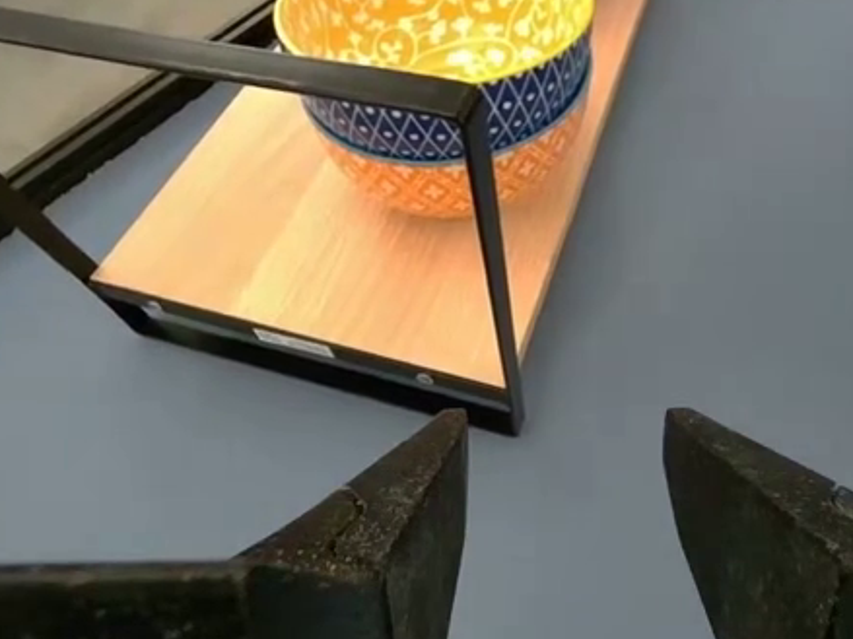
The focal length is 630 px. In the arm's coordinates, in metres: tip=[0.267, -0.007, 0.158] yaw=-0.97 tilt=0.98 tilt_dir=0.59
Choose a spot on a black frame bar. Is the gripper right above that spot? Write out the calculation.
Black frame bar: at (440, 98)
Going straight down, the gripper lands at: (531, 623)
Error right in the picture ≈ -0.024 m
Error up in the picture ≈ 0.066 m
Picture right, in the arm's axes = (cos(yaw), sin(yaw)) = (cos(-0.97), sin(-0.97)) = (0.565, -0.825)
Picture up, in the arm's axes = (-sin(yaw), cos(yaw)) = (0.825, 0.565)
Move = error right * picture right + error up * picture up = -0.024 * (0.565, -0.825) + 0.066 * (0.825, 0.565) = (0.041, 0.057) m
Goal = tip + move = (0.267, -0.007) + (0.041, 0.057) = (0.308, 0.050) m
Length of the move = sqrt(0.041^2 + 0.057^2) = 0.070 m
Lined up (within 0.02 m)? 0.070 >= 0.02, so no
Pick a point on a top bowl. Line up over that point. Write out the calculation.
Top bowl: at (488, 30)
Going straight down, the gripper lands at: (531, 623)
Error right in the picture ≈ -0.019 m
Error up in the picture ≈ 0.222 m
Picture right, in the arm's axes = (cos(yaw), sin(yaw)) = (cos(-0.97), sin(-0.97)) = (0.565, -0.825)
Picture up, in the arm's axes = (-sin(yaw), cos(yaw)) = (0.825, 0.565)
Move = error right * picture right + error up * picture up = -0.019 * (0.565, -0.825) + 0.222 * (0.825, 0.565) = (0.172, 0.141) m
Goal = tip + move = (0.267, -0.007) + (0.172, 0.141) = (0.439, 0.134) m
Length of the move = sqrt(0.172^2 + 0.141^2) = 0.222 m
Lined up to begin with (within 0.02 m)? 0.222 >= 0.02, so no
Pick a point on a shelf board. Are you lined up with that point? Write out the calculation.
Shelf board: at (255, 245)
Going straight down, the gripper lands at: (531, 623)
Error right in the picture ≈ -0.123 m
Error up in the picture ≈ 0.148 m
Picture right, in the arm's axes = (cos(yaw), sin(yaw)) = (cos(-0.97), sin(-0.97)) = (0.565, -0.825)
Picture up, in the arm's axes = (-sin(yaw), cos(yaw)) = (0.825, 0.565)
Move = error right * picture right + error up * picture up = -0.123 * (0.565, -0.825) + 0.148 * (0.825, 0.565) = (0.053, 0.185) m
Goal = tip + move = (0.267, -0.007) + (0.053, 0.185) = (0.320, 0.178) m
Length of the move = sqrt(0.053^2 + 0.185^2) = 0.192 m
Lined up (within 0.02 m)? 0.192 >= 0.02, so no
